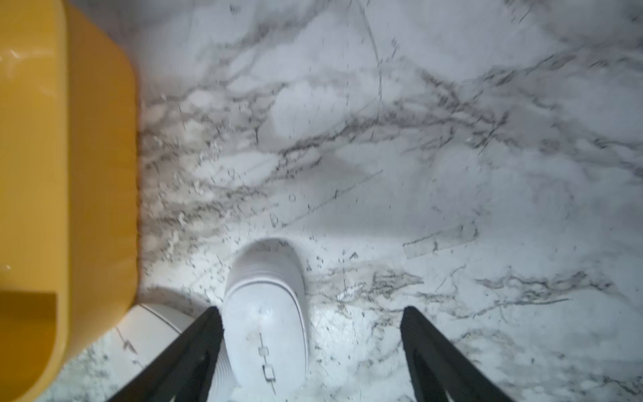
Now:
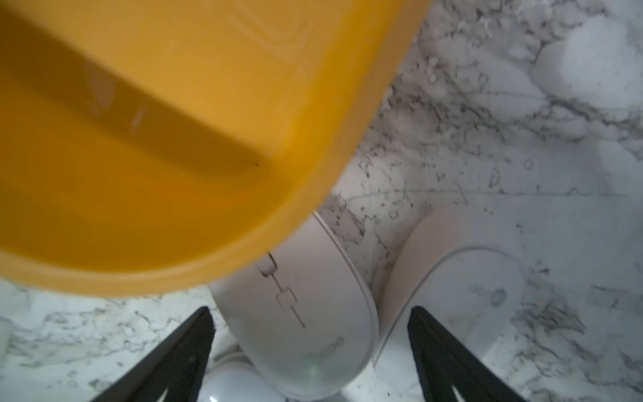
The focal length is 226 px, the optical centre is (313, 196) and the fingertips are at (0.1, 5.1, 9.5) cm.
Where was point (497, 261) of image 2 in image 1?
[254, 289]
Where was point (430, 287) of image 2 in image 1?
[227, 326]
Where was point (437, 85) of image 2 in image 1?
[206, 194]
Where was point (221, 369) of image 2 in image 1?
out of view
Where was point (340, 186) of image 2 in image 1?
[180, 282]
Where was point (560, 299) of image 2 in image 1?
[382, 268]
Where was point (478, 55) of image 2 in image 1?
[220, 163]
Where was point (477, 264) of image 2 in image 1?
[244, 298]
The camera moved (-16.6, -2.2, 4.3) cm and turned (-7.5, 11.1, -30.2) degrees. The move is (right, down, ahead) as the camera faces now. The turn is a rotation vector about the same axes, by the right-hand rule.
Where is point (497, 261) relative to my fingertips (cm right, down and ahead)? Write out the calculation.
Match in image 1: (254, 289)
Lens distortion: small
Corrected for the turn = (254, 289) rotated by (7.5, -11.1, 30.2) degrees = (174, 208)
Shift in x = 174 - 497 = -323 px
Pixels from centre = 174 - 313 = -139 px
Depth = (focal length × move right - pixels from centre × move ahead) / shift = (226 × (-16.6) - (-139) × 4.3) / (-323) = (-3751.6 - (-597.7)) / (-323) = -3153.9 / (-323) = 9.8 cm
Right of the camera ≈ 8.0 cm
Down from the camera ≈ 2.6 cm
Offset = (right, down, depth) - fingertips = (8.0, 2.6, 9.8) - (0.1, 5.1, 9.5) = (7.9, -2.5, 0.3) cm
Is that point where the fingertips would close? no
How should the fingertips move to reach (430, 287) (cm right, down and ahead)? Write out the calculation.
Match in image 1: (227, 326)
Lens distortion: small
Corrected for the turn = (227, 326) rotated by (7.5, -11.1, 30.2) degrees = (128, 229)
Shift in x = 128 - 430 = -302 px
Pixels from centre = 128 - 313 = -185 px
Depth = (focal length × move right - pixels from centre × move ahead) / shift = (226 × (-16.6) - (-185) × 4.3) / (-302) = (-3751.6 - (-795.5)) / (-302) = -2956.1 / (-302) = 9.8 cm
Right of the camera ≈ 5.1 cm
Down from the camera ≈ 3.7 cm
Offset = (right, down, depth) - fingertips = (5.1, 3.7, 9.8) - (0.1, 5.1, 9.5) = (5.0, -1.4, 0.3) cm
Is that point where the fingertips would close? maybe
